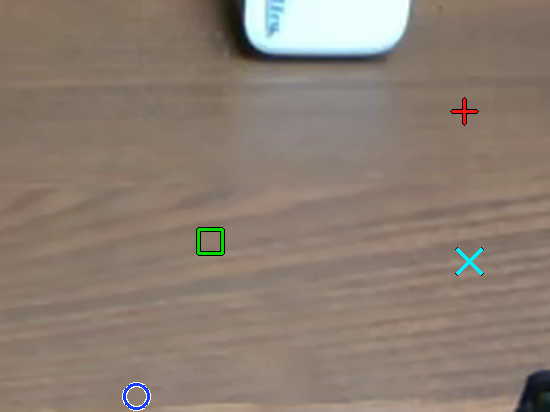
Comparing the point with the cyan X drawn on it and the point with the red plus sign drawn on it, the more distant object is the point with the red plus sign drawn on it.
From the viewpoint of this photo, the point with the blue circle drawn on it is 31 centimeters away.
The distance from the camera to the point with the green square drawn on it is 38 centimeters.
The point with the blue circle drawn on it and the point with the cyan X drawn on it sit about 15 centimeters from each other.
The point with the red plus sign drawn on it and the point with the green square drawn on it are 17 centimeters apart.
